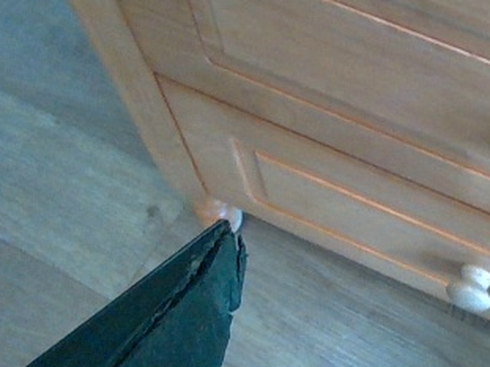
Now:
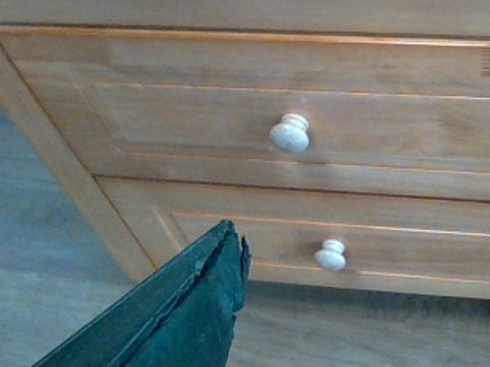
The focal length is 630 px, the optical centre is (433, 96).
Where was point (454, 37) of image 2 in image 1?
out of view
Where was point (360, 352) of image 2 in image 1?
[432, 359]
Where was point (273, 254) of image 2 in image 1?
[378, 244]
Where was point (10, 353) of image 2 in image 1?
[2, 213]
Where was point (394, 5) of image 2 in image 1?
out of view
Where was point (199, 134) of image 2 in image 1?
[355, 91]
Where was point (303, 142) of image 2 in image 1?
out of view
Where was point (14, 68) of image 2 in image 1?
out of view
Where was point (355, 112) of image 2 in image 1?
out of view
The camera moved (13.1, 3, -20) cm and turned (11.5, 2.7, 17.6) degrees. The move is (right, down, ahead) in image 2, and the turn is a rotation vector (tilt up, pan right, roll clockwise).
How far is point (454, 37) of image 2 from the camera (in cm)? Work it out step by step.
Same point in image 1: out of view, so can't triangulate
Depth ≈ 35.7 cm
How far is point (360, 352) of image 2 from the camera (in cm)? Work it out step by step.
Same point in image 1: (432, 359)
Lens distortion: small
Without the rotation = (432, 359) rotated by (-11.5, -2.7, -17.6) degrees = (510, 511)
Shift in y = 511 - 352 = 159 px
Pixels from centre = 511 - 96 = 415 px
Depth = (focal length · move down - pixels from centre · move ahead) / shift = (630 · 3 - 415 · (-20)) / 159 = (1890 - (-8300)) / 159 = 10190 / 159 = 64.1 cm
